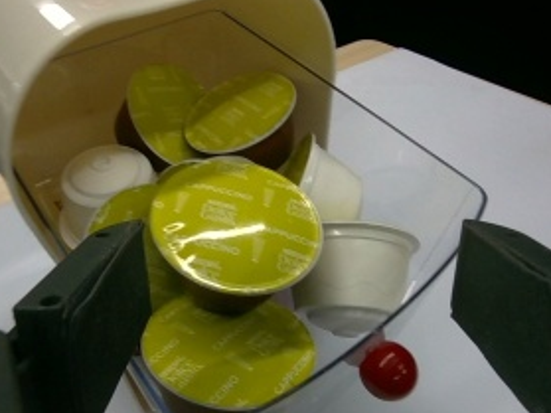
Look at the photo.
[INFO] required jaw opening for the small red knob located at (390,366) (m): 0.015
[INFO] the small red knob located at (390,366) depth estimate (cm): 12.4
